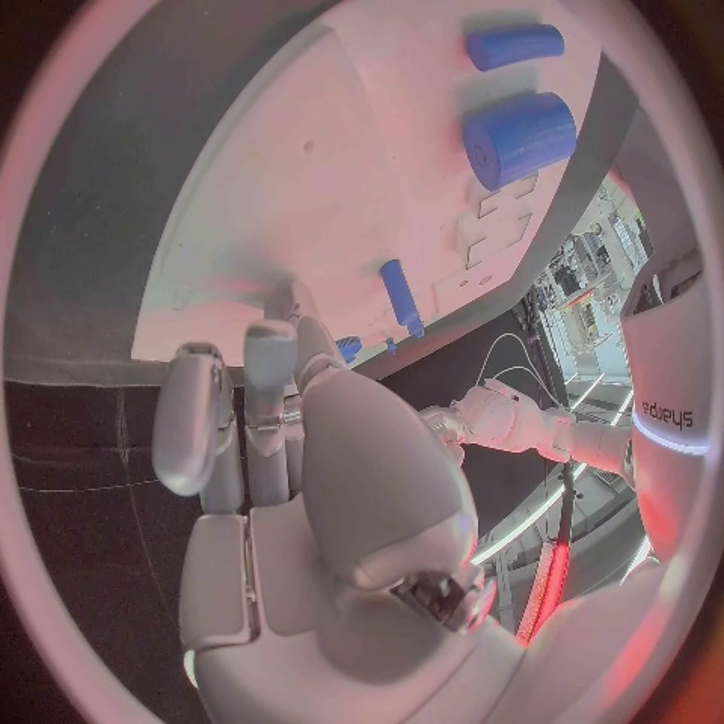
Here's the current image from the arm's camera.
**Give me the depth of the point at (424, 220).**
about 0.130 m

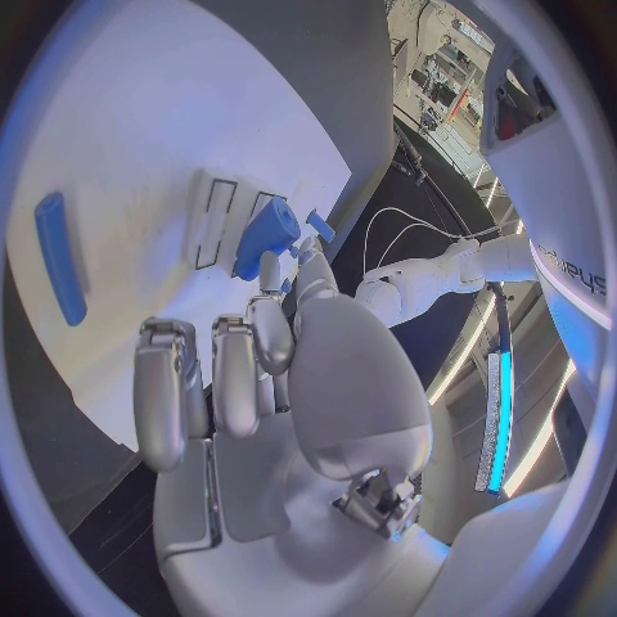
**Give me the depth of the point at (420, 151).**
about 0.866 m

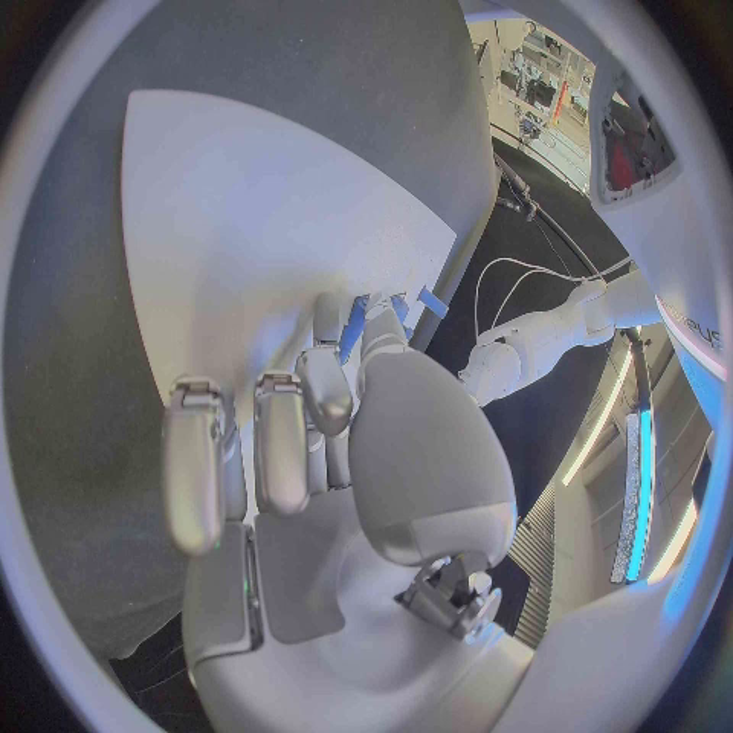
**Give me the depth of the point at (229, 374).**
about 0.093 m

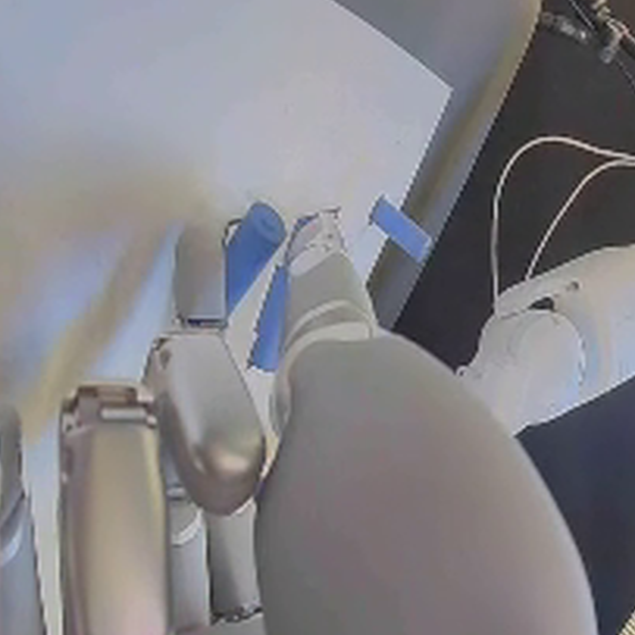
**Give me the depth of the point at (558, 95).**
about 0.659 m

